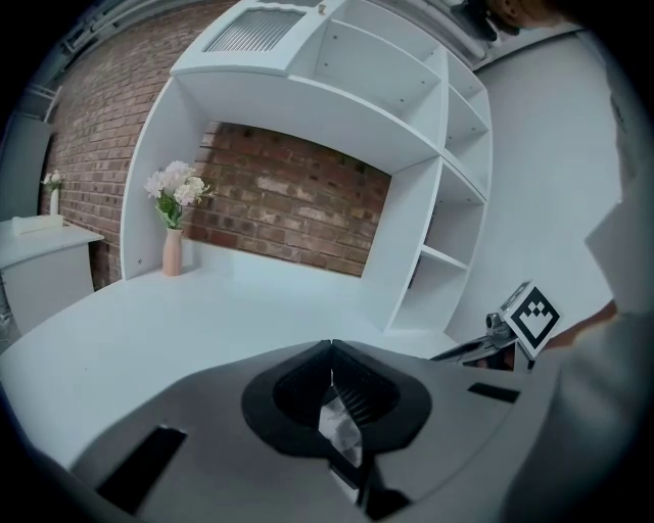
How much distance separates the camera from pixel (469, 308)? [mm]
420 mm
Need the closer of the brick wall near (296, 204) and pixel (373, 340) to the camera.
pixel (373, 340)
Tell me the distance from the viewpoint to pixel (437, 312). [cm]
50.5 cm
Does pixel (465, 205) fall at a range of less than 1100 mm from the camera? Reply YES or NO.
YES
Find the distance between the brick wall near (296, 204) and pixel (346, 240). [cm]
24.3 cm
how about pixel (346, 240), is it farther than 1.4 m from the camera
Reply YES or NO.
NO
